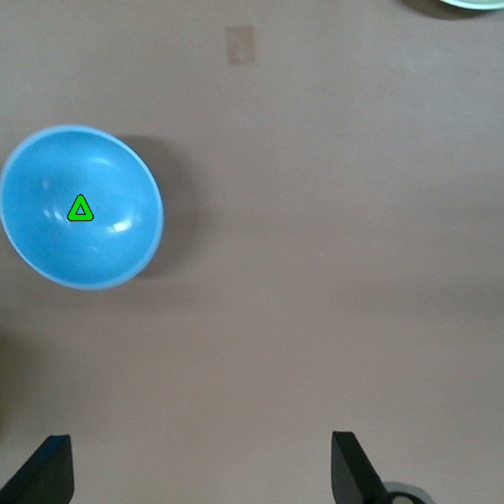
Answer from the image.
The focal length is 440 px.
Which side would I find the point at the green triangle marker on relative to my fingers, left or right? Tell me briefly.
For the point at the green triangle marker, it's left.
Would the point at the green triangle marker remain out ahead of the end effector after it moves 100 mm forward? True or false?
true
